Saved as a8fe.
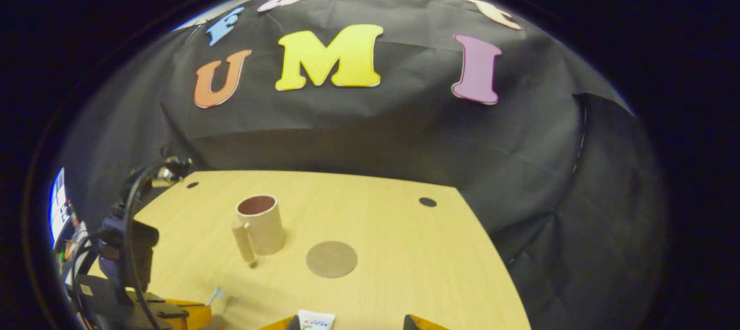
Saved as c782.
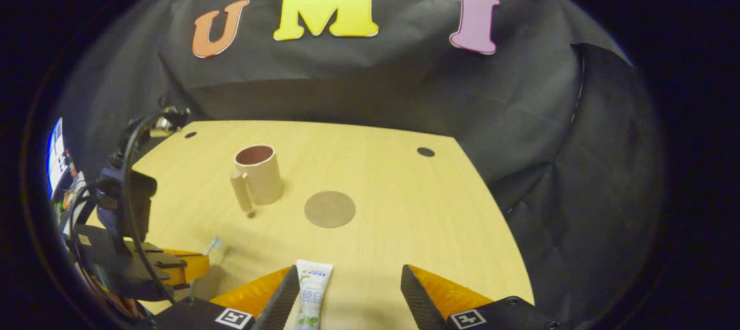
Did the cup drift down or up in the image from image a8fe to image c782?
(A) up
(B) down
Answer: A
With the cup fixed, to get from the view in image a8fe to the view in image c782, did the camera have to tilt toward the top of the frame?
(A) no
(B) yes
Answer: A
